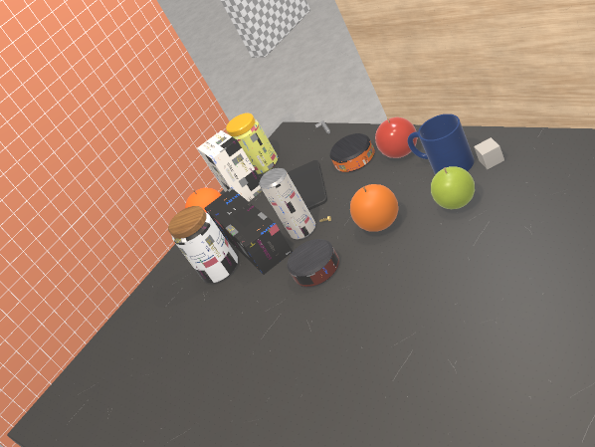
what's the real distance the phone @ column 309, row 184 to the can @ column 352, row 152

Straight-line distance, the phone @ column 309, row 184 to the can @ column 352, row 152: 0.4 feet.

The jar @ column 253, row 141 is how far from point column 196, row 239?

A straight line from point column 196, row 239 to the jar @ column 253, row 141 would be 1.0 feet long.

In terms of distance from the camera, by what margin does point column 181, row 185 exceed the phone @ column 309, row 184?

The difference in camera distance, point column 181, row 185 minus the phone @ column 309, row 184, is 1.1 feet.

